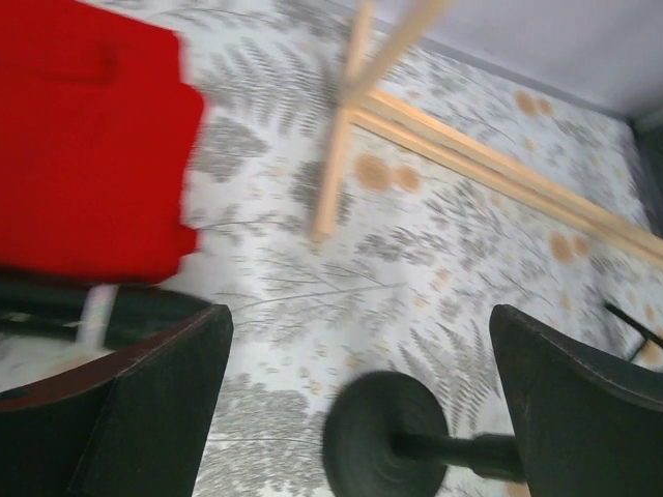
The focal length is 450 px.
<question>please estimate depth for the surface at [629, 397]
Answer in a sentence.</question>
<answer>Along the camera's viewing axis, the surface at [629, 397] is 6.9 centimeters out.</answer>
<question>Find the depth of the surface at [399, 231]. Answer in a sentence.</question>
<answer>The distance between the camera and the surface at [399, 231] comes out to 41.5 centimeters.</answer>
<question>Which is closest to the camera between the surface at [128, 377] and the surface at [587, 53]? Answer in a sentence.</question>
<answer>Of the surface at [128, 377] and the surface at [587, 53], the camera is closer to the surface at [128, 377].</answer>
<question>Is the surface at [257, 354] less than 20 centimeters out from the lens? Answer yes or no.</question>
<answer>no</answer>
<question>distance from camera to the surface at [59, 54]? Answer in a sentence.</question>
<answer>In camera coordinates, the surface at [59, 54] has a depth of 31.0 centimeters.</answer>
<question>Guess how far the surface at [422, 247] is from the lens. Answer in a sentence.</question>
<answer>From the look of it, the surface at [422, 247] is 42.1 centimeters from the camera.</answer>
<question>How far is the surface at [629, 397] from the surface at [587, 53]? Answer in a sentence.</question>
<answer>The distance separating the surface at [629, 397] and the surface at [587, 53] is roughly 65.2 centimeters.</answer>
<question>I want to know how far the surface at [128, 377] is from the surface at [257, 354]. Answer in a sentence.</question>
<answer>A string stretched from the surface at [128, 377] to the surface at [257, 354] would measure 24.5 centimeters.</answer>
